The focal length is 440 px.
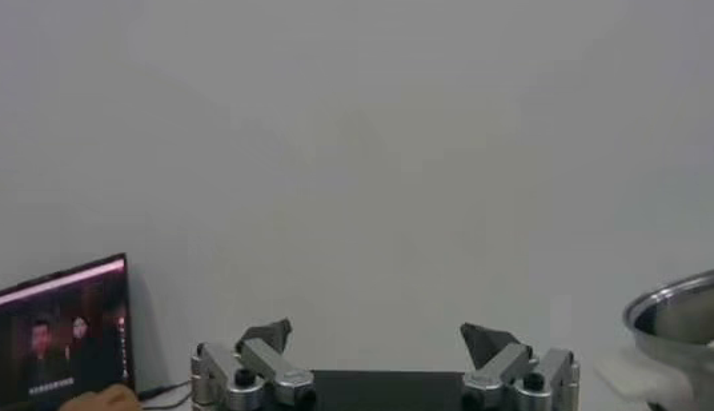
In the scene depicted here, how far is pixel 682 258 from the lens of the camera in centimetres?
61.4

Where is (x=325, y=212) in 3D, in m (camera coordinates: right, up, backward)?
(-0.051, -0.012, -0.712)

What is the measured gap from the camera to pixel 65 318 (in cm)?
75.0

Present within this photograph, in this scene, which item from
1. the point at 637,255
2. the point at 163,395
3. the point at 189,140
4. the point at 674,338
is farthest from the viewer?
the point at 189,140

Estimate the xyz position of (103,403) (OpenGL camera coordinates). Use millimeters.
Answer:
(-297, -231, -502)

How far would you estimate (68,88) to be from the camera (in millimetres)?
809

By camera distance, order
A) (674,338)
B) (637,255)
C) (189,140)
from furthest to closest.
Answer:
1. (189,140)
2. (637,255)
3. (674,338)

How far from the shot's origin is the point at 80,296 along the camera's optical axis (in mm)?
753

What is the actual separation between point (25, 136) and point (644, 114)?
3.459ft

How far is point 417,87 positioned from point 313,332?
424mm

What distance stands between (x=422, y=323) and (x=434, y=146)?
0.275 metres

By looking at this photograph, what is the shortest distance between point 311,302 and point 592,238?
1.445 feet

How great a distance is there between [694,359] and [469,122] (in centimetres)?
45.3

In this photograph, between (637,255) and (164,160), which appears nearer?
(637,255)

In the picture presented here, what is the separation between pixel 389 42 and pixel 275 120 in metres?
0.224

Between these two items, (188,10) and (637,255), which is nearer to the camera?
(637,255)

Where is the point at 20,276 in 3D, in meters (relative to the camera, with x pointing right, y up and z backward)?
(-0.636, -0.135, -0.820)

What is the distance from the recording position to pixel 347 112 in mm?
711

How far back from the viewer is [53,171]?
812 mm

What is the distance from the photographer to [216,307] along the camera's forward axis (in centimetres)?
74.1

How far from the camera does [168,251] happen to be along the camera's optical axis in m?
0.763

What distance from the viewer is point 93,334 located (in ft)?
2.388

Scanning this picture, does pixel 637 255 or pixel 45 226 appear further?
pixel 45 226
